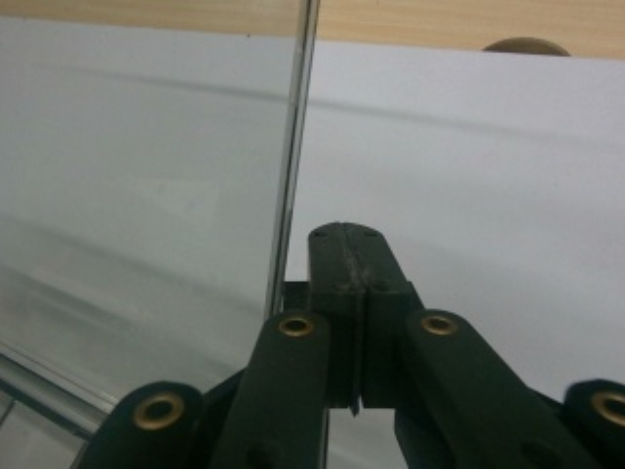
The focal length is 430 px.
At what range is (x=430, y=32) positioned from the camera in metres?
0.249

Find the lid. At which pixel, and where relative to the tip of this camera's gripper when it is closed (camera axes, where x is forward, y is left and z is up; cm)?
(86, 176), offset (11.1, 12.7, 3.7)

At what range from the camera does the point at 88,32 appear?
0.954ft

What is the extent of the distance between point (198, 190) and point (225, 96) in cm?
6.0

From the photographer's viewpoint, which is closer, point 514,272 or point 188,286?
point 514,272

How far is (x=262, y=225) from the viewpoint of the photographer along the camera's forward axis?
18.5 cm

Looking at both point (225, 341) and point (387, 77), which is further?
point (387, 77)

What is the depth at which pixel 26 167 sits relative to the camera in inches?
9.37

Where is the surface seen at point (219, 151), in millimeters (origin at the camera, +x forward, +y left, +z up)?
(211, 46, 41)

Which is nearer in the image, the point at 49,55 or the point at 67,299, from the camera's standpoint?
the point at 67,299

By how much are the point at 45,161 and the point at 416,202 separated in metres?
0.206

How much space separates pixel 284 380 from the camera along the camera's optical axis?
6.0 cm

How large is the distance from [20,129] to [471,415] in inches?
11.73

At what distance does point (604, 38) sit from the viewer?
8.68 inches

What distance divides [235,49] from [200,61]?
0.022 metres

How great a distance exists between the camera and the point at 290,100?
0.710ft

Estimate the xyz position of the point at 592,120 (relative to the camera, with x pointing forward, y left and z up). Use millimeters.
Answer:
(173, -113, 46)

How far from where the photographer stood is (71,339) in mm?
179
